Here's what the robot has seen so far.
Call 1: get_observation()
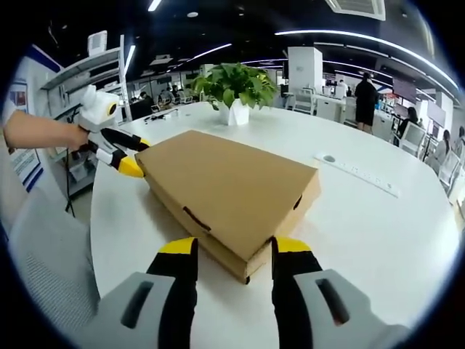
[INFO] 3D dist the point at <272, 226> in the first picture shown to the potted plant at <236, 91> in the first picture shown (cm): 58.0
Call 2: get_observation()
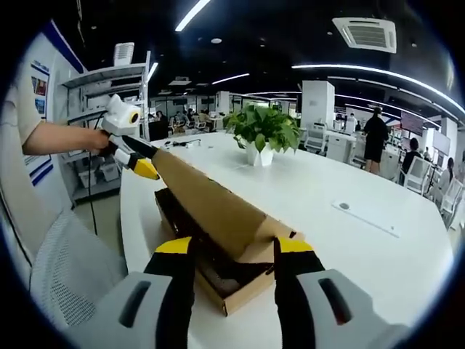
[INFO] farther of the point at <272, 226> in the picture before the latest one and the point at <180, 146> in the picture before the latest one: point at <180, 146> in the picture before the latest one
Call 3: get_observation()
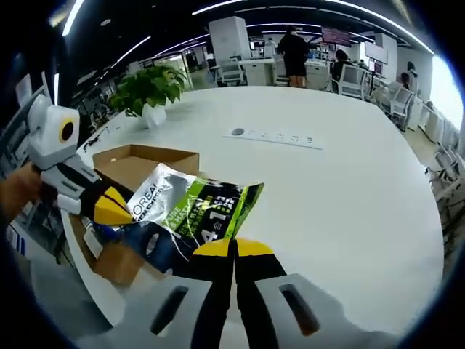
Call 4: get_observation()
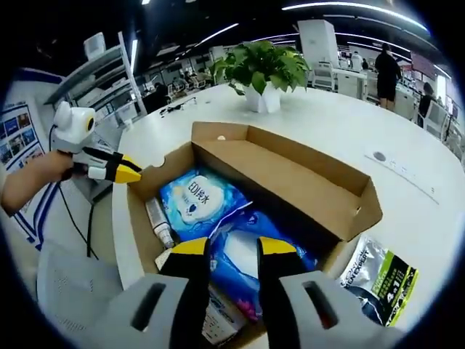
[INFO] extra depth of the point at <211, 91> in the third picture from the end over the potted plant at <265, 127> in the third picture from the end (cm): 550.5
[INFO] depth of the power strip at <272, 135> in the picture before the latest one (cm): 41.5
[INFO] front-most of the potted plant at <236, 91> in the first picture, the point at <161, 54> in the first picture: potted plant at <236, 91> in the first picture
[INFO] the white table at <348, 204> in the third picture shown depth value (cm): 22.2
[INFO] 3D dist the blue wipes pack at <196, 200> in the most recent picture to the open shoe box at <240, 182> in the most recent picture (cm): 7.8
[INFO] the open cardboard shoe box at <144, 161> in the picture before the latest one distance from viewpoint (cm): 38.9
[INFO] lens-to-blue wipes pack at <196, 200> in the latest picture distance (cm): 22.9
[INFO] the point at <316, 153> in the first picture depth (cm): 41.9
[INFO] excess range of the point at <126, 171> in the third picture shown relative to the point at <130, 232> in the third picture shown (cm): 16.8
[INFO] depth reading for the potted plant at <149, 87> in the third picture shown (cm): 50.0
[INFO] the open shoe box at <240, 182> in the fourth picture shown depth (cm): 19.9
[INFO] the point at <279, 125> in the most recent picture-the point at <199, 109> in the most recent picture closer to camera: point at <279, 125> in the most recent picture
